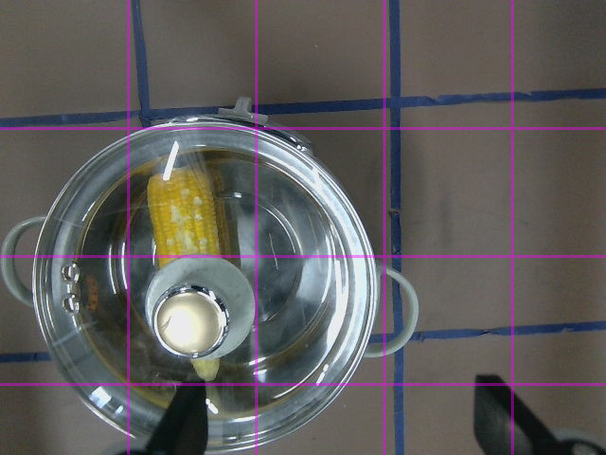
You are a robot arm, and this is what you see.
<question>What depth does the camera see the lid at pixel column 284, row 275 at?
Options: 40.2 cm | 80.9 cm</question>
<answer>40.2 cm</answer>
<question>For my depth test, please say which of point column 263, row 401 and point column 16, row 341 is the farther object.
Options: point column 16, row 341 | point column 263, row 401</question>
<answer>point column 16, row 341</answer>
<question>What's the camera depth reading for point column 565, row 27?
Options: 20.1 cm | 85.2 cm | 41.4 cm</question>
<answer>41.4 cm</answer>
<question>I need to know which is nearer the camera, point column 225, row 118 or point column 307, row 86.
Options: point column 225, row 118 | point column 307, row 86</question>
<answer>point column 225, row 118</answer>
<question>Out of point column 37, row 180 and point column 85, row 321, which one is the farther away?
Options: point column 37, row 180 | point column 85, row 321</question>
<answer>point column 37, row 180</answer>
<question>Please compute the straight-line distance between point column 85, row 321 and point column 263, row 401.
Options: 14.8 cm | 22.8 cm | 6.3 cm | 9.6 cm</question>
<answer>14.8 cm</answer>
